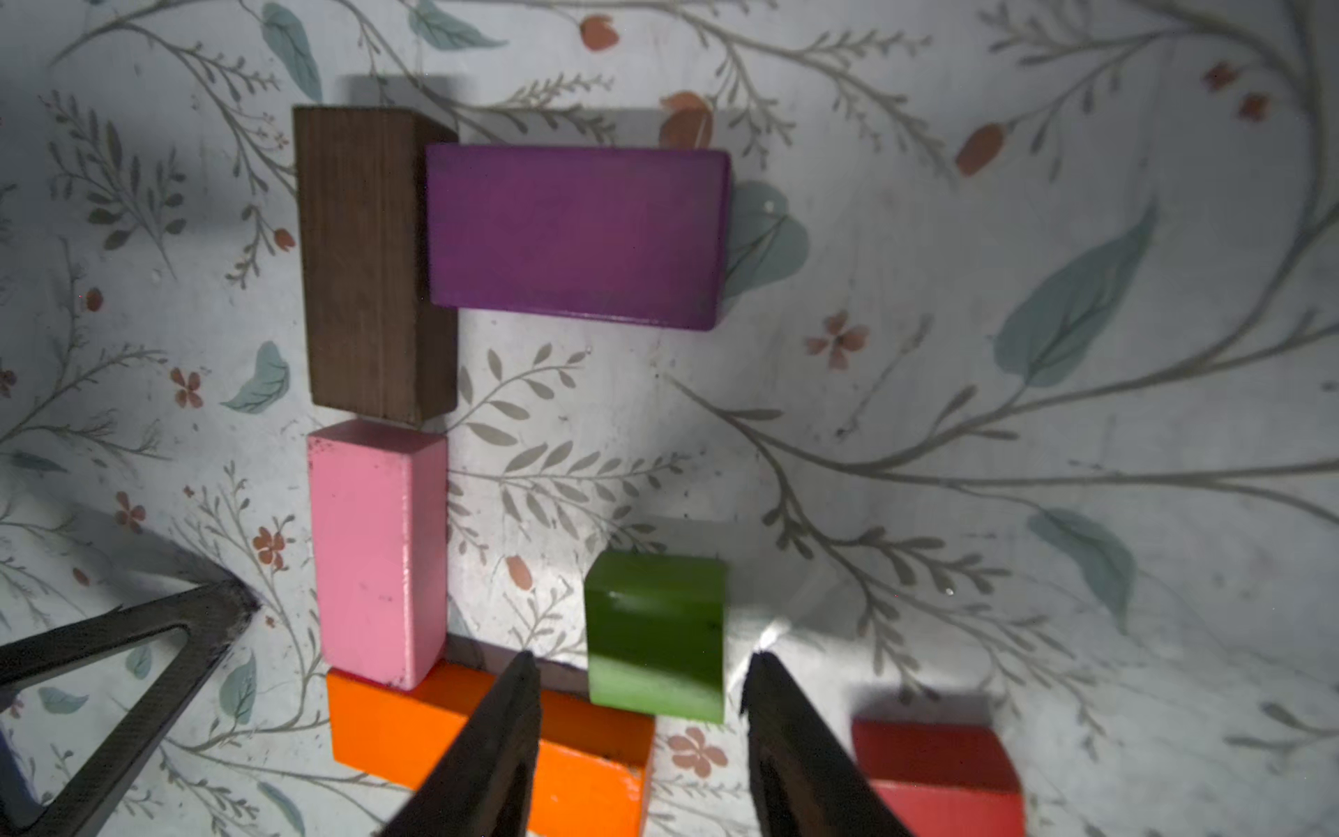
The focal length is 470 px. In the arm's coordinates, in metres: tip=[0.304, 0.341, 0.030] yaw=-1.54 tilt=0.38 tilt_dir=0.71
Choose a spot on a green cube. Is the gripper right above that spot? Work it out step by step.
Green cube: pixel (656, 630)
Going straight down, the gripper lands at: (657, 660)
Gap right in the image ≈ 0.000 m
Gap up in the image ≈ 0.007 m
Image right, in the arm's axes = (cos(yaw), sin(yaw)) = (cos(-1.54), sin(-1.54)) = (0.031, -1.000)
Image up, in the arm's axes = (-sin(yaw), cos(yaw)) = (1.000, 0.031)
Move = gap right × image right + gap up × image up = 0.000 × (0.031, -1.000) + 0.007 × (1.000, 0.031) = (0.007, 0.000) m
Target = tip + move = (0.304, 0.341) + (0.007, 0.000) = (0.311, 0.341) m
Distance to move = √(0.007² + 0.000²) = 0.007 m
Lined up (within 0.02 m)? 0.007 < 0.02, so yes
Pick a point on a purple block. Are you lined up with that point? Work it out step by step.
Purple block: pixel (576, 236)
Going straight down, the gripper lands at: (657, 660)
Gap right in the image ≈ -0.015 m
Gap up in the image ≈ 0.080 m
Image right, in the arm's axes = (cos(yaw), sin(yaw)) = (cos(-1.54), sin(-1.54)) = (0.031, -1.000)
Image up, in the arm's axes = (-sin(yaw), cos(yaw)) = (1.000, 0.031)
Move = gap right × image right + gap up × image up = -0.015 × (0.031, -1.000) + 0.080 × (1.000, 0.031) = (0.080, 0.017) m
Target = tip + move = (0.304, 0.341) + (0.080, 0.017) = (0.384, 0.358) m
Distance to move = √(0.080² + 0.017²) = 0.082 m
Lined up (within 0.02 m)? 0.082 ≥ 0.02, so no
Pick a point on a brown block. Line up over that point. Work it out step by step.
Brown block: pixel (374, 260)
Going straight down, the gripper lands at: (657, 660)
Gap right in the image ≈ -0.061 m
Gap up in the image ≈ 0.078 m
Image right, in the arm's axes = (cos(yaw), sin(yaw)) = (cos(-1.54), sin(-1.54)) = (0.031, -1.000)
Image up, in the arm's axes = (-sin(yaw), cos(yaw)) = (1.000, 0.031)
Move = gap right × image right + gap up × image up = -0.061 × (0.031, -1.000) + 0.078 × (1.000, 0.031) = (0.076, 0.063) m
Target = tip + move = (0.304, 0.341) + (0.076, 0.063) = (0.380, 0.404) m
Distance to move = √(0.076² + 0.063²) = 0.099 m
Lined up before moving (within 0.02 m)? 0.099 ≥ 0.02, so no
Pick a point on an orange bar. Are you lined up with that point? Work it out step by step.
Orange bar: pixel (405, 731)
Going straight down, the gripper lands at: (657, 660)
Gap right in the image ≈ -0.068 m
Gap up in the image ≈ -0.033 m
Image right, in the arm's axes = (cos(yaw), sin(yaw)) = (cos(-1.54), sin(-1.54)) = (0.031, -1.000)
Image up, in the arm's axes = (-sin(yaw), cos(yaw)) = (1.000, 0.031)
Move = gap right × image right + gap up × image up = -0.068 × (0.031, -1.000) + (-0.033) × (1.000, 0.031) = (-0.035, 0.067) m
Target = tip + move = (0.304, 0.341) + (-0.035, 0.067) = (0.269, 0.408) m
Distance to move = √((-0.035)² + 0.067²) = 0.076 m
Lined up (within 0.02 m)? 0.076 ≥ 0.02, so no
